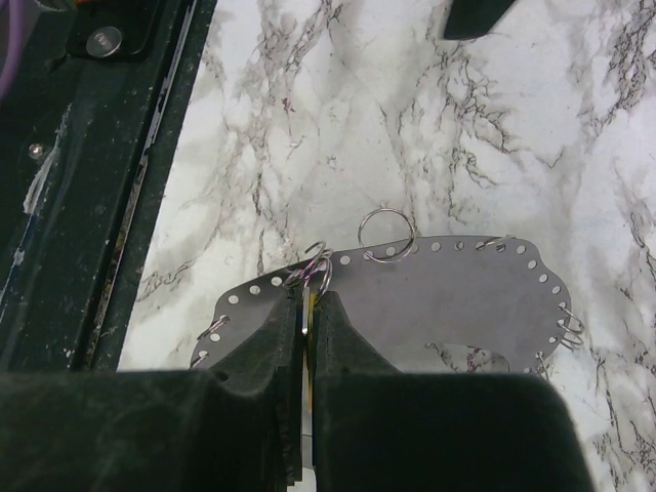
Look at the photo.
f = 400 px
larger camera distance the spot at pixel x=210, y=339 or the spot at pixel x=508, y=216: the spot at pixel x=508, y=216
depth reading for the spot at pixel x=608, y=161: 0.241 metres
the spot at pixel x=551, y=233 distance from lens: 0.233 metres
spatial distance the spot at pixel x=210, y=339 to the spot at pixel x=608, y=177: 0.241 metres
